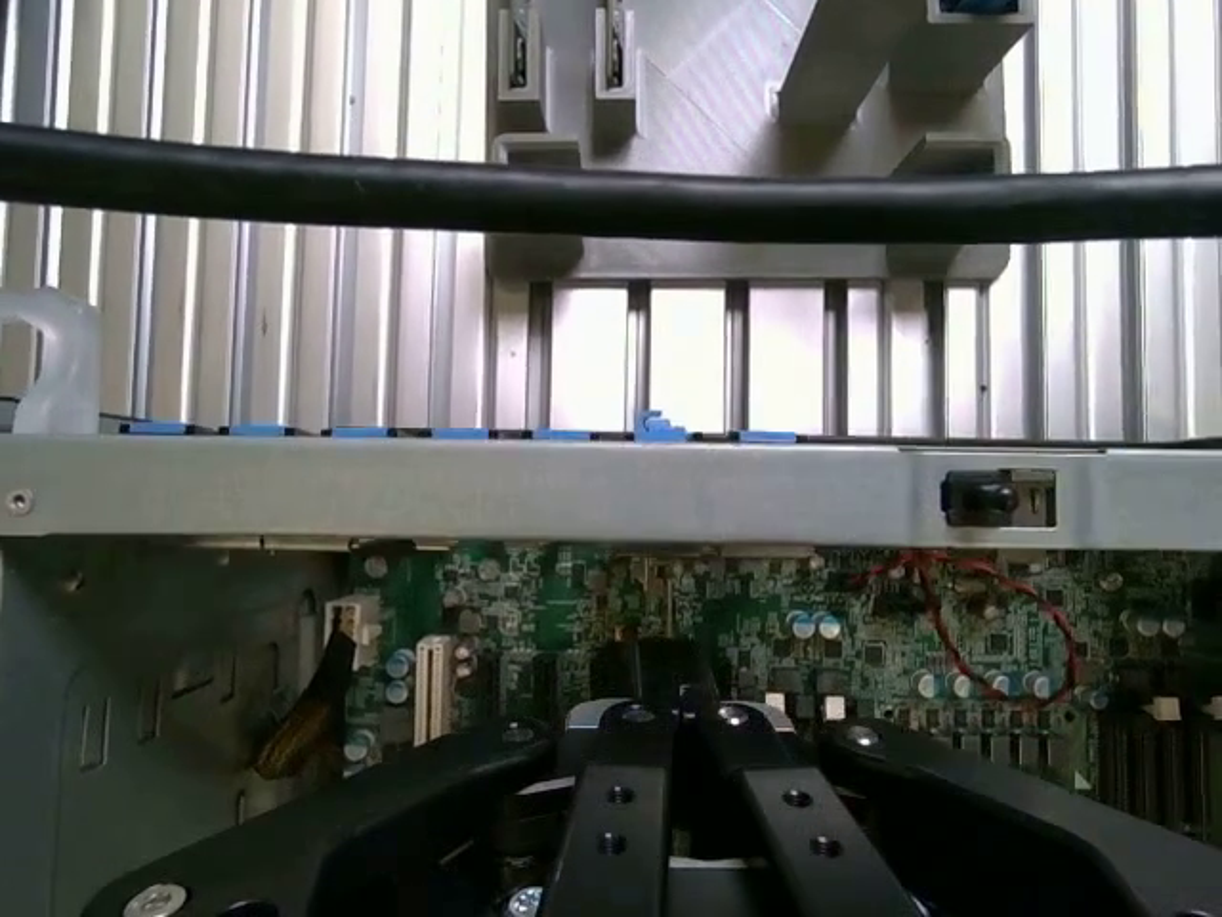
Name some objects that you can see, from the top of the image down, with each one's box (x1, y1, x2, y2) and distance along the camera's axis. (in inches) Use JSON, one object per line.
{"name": "white plastic hook", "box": [0, 288, 101, 434], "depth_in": 6.1}
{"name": "green circuit board", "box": [348, 544, 1222, 793], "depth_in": 10.5}
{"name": "red wire", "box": [859, 550, 1079, 707], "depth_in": 10.6}
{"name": "black ribbon cable", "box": [252, 629, 355, 779], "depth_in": 8.2}

